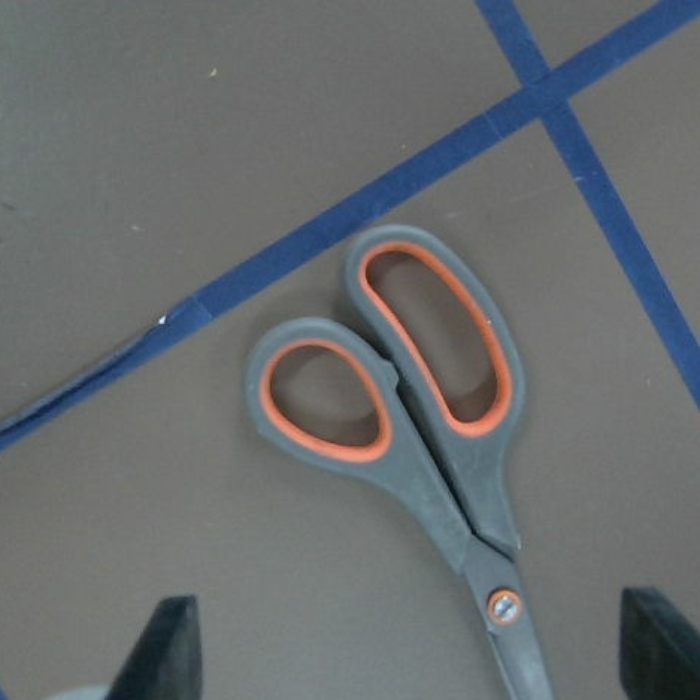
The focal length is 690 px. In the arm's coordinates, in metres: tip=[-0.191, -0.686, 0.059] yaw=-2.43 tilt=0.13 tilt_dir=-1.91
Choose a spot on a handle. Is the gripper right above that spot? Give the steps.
Handle: pixel (467, 447)
Going straight down, the gripper lands at: (372, 537)
Offset right in the image: about 0.028 m
Offset up in the image: about 0.030 m
Image right, in the arm's axes = (cos(yaw), sin(yaw)) = (cos(-2.43), sin(-2.43)) = (-0.757, -0.653)
Image up, in the arm's axes = (-sin(yaw), cos(yaw)) = (0.653, -0.757)
Move = offset right * image right + offset up * image up = 0.028 * (-0.757, -0.653) + 0.030 * (0.653, -0.757) = (-0.002, -0.041) m
Goal = tip + move = (-0.191, -0.686) + (-0.002, -0.041) = (-0.193, -0.727) m
Distance to move = sqrt((-0.002)^2 + (-0.041)^2) = 0.041 m
Lined up (within 0.02 m)? 0.041 >= 0.02, so no
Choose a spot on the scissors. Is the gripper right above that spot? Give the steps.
Scissors: pixel (442, 466)
Going straight down, the gripper lands at: (372, 537)
Offset right in the image: about 0.020 m
Offset up in the image: about 0.023 m
Image right, in the arm's axes = (cos(yaw), sin(yaw)) = (cos(-2.43), sin(-2.43)) = (-0.757, -0.653)
Image up, in the arm's axes = (-sin(yaw), cos(yaw)) = (0.653, -0.757)
Move = offset right * image right + offset up * image up = 0.020 * (-0.757, -0.653) + 0.023 * (0.653, -0.757) = (0.000, -0.030) m
Goal = tip + move = (-0.191, -0.686) + (0.000, -0.030) = (-0.191, -0.716) m
Distance to move = sqrt(0.000^2 + (-0.030)^2) = 0.030 m
Lined up (within 0.02 m)? 0.030 >= 0.02, so no
